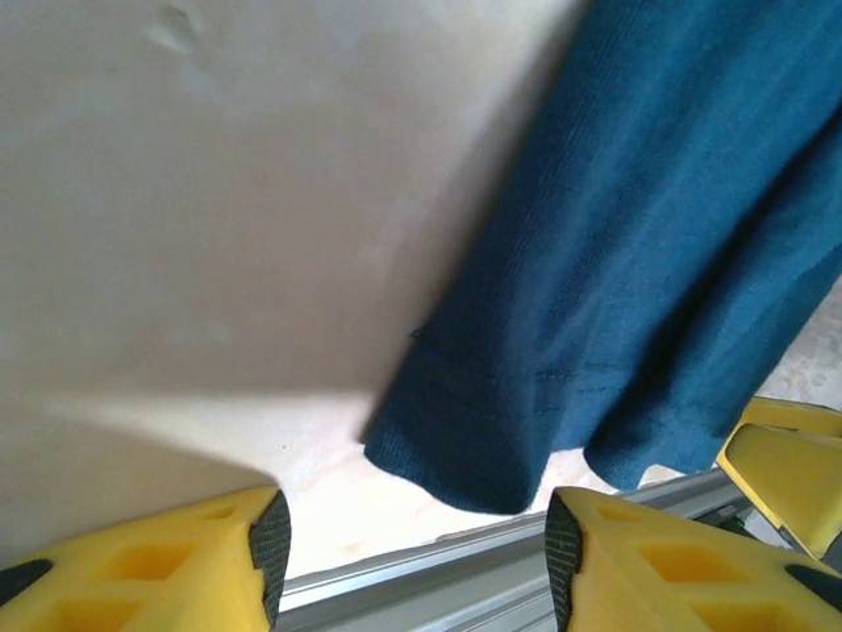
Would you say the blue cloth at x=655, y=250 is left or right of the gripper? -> right
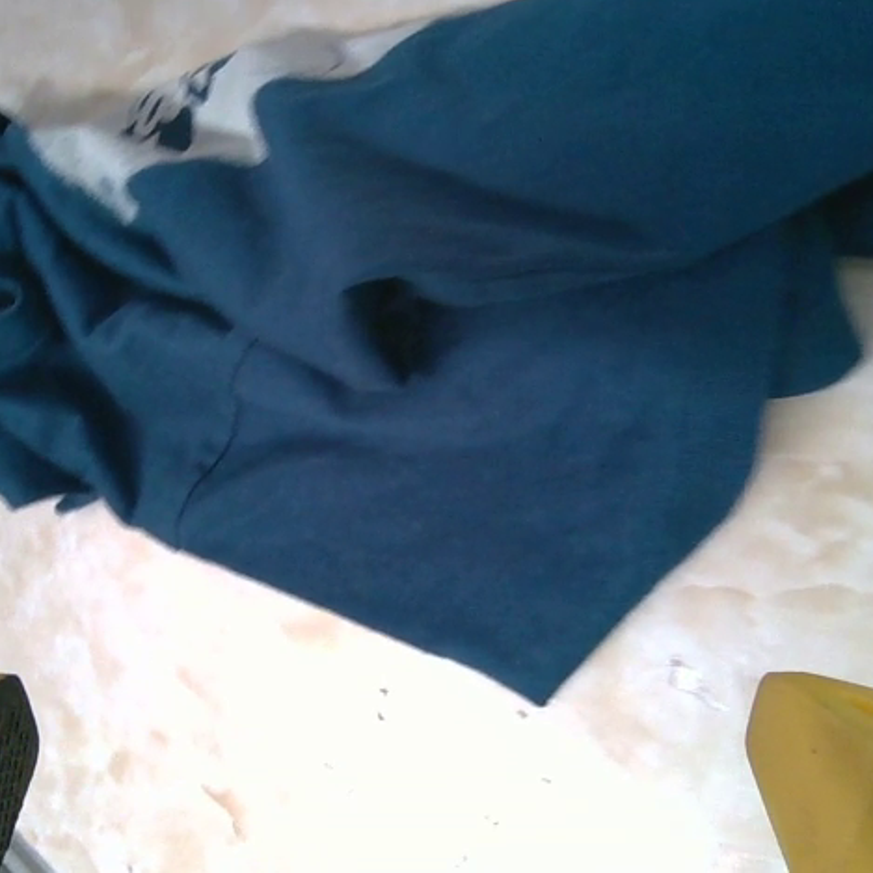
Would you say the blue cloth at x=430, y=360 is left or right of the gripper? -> right
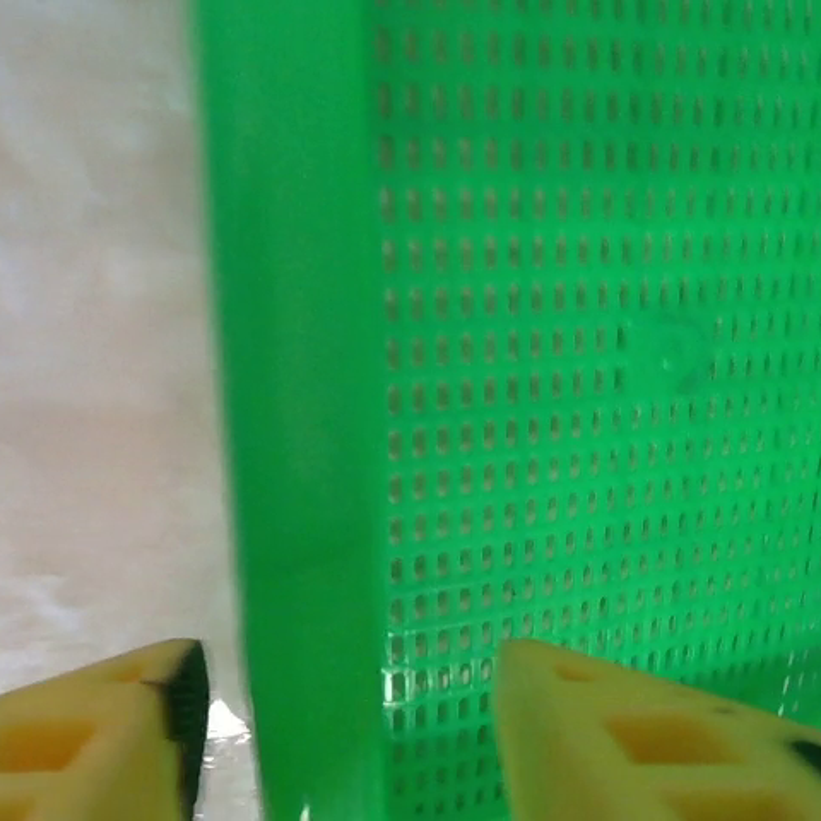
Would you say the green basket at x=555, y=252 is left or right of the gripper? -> right
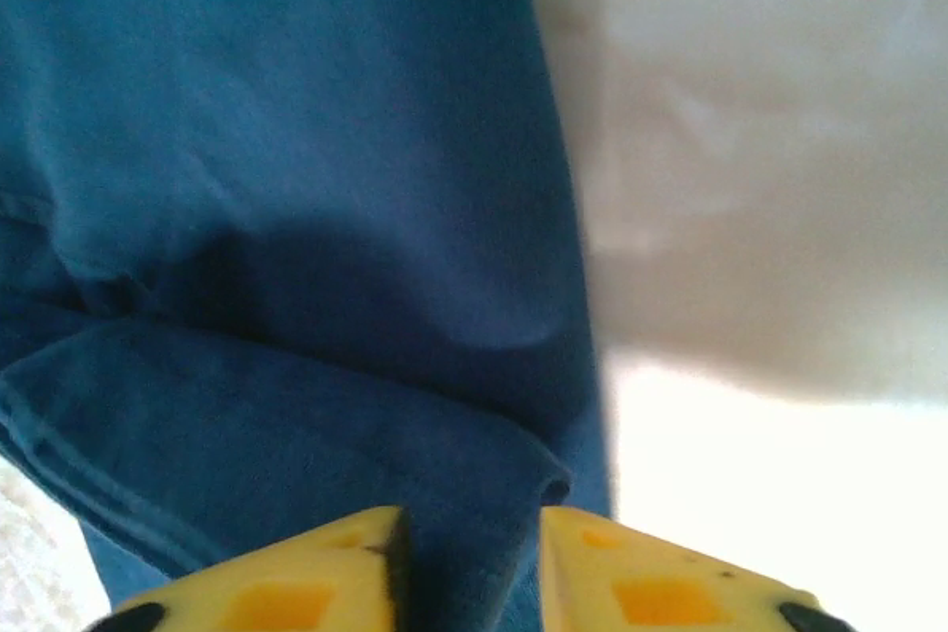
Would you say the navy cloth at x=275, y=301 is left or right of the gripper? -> left
